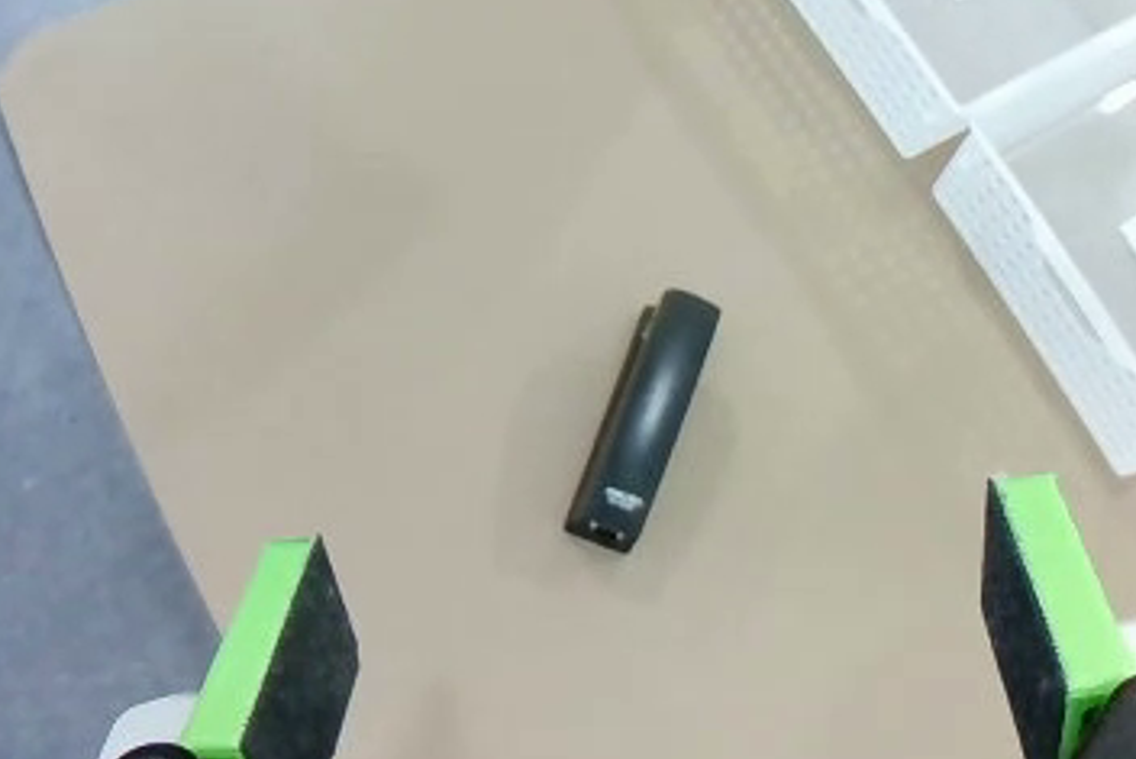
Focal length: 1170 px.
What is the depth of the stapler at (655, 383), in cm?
52.2
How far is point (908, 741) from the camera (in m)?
0.506
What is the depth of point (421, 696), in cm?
48.1
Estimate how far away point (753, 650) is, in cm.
51.4
